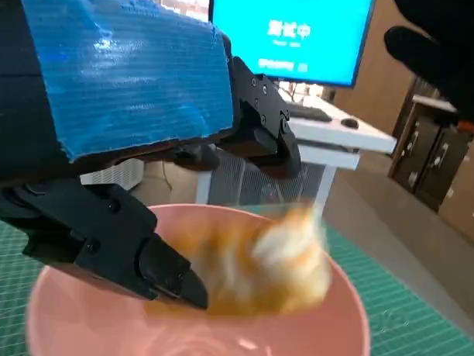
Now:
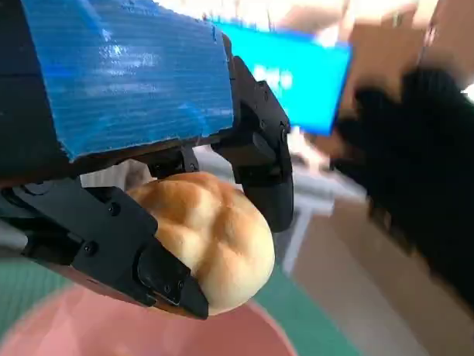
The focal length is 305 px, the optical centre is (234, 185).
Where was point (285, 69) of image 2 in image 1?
[301, 23]
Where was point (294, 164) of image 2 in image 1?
[315, 120]
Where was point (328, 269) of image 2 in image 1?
[352, 229]
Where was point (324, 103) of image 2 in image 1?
[343, 54]
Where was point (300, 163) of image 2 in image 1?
[320, 119]
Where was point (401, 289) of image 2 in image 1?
[428, 245]
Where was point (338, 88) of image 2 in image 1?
[357, 35]
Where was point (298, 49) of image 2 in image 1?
out of view
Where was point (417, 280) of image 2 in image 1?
[445, 236]
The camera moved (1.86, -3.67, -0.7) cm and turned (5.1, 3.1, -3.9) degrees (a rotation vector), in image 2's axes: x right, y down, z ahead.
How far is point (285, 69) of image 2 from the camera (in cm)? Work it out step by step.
Match in image 1: (301, 23)
Lens distortion: small
Without the rotation = (301, 23) rotated by (-5.1, -3.1, 3.9) degrees = (291, 62)
Disparity in y = 62 - 69 = -7 px, too small to triangulate
Estimated depth: about 108.4 cm
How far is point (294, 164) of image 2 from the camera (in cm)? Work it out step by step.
Match in image 1: (315, 120)
Lens distortion: small
Without the rotation = (315, 120) rotated by (-5.1, -3.1, 3.9) degrees = (300, 153)
Disparity in y = 153 - 164 = -11 px
Pixels from centre = 153 - 185 = -32 px
Depth = (focal length * move down - pixels from centre * move ahead) / disparity = (305 * (-3.67) - (-32) * (-0.7)) / (-11) = (-1119.35 - 22.4) / (-11) = -1141.75 / (-11) = 103.8 cm
